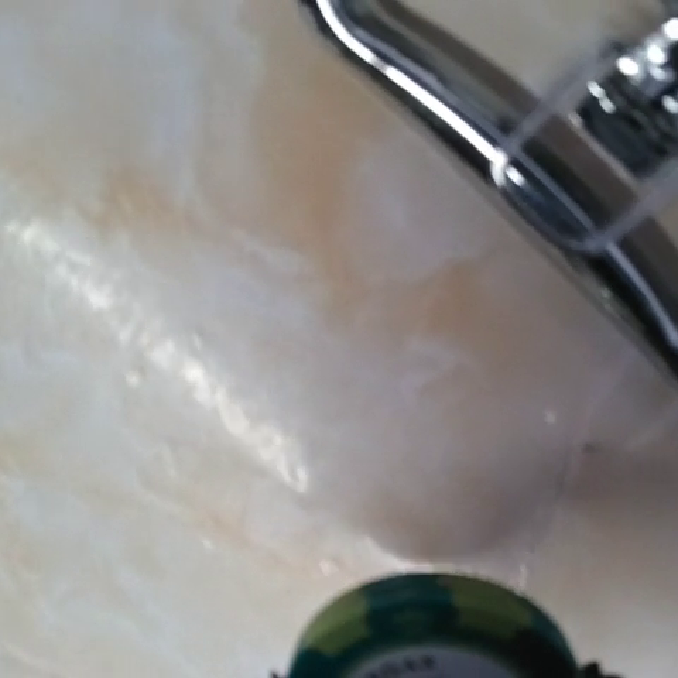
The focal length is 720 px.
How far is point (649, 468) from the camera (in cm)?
11.9
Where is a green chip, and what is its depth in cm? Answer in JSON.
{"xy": [411, 625], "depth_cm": 8.2}
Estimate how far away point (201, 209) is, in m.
0.110
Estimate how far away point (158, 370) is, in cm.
11.7
